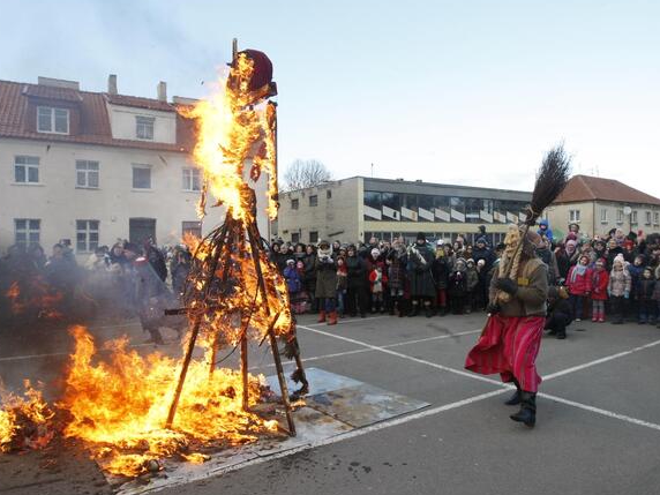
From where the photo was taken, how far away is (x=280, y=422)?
4.90 meters

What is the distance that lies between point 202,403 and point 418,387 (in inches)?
106

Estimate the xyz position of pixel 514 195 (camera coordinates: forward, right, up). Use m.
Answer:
(49.83, 18.83, 5.30)

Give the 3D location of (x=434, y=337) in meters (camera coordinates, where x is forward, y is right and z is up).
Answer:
(9.58, 2.06, -1.78)

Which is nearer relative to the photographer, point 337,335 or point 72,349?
point 72,349

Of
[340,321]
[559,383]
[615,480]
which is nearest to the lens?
[615,480]

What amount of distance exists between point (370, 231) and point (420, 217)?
593 centimetres

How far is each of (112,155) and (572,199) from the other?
149 feet

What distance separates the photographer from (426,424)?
16.0 ft

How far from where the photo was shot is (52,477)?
3.76 meters

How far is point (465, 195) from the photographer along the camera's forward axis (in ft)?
151

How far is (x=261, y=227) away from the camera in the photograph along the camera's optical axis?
96.5 ft

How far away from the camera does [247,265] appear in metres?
5.06

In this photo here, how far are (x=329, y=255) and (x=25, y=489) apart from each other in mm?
9142

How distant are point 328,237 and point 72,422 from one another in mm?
37323

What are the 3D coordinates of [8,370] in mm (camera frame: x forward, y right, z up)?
(6920, -4571, -1758)

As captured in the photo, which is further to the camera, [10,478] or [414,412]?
[414,412]

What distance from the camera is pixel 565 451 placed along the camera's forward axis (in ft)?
13.9

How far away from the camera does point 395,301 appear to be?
42.5ft

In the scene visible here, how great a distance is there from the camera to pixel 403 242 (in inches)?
536

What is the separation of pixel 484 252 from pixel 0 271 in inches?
445

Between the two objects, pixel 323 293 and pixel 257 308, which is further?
pixel 323 293

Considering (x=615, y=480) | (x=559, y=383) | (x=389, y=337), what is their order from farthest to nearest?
(x=389, y=337), (x=559, y=383), (x=615, y=480)
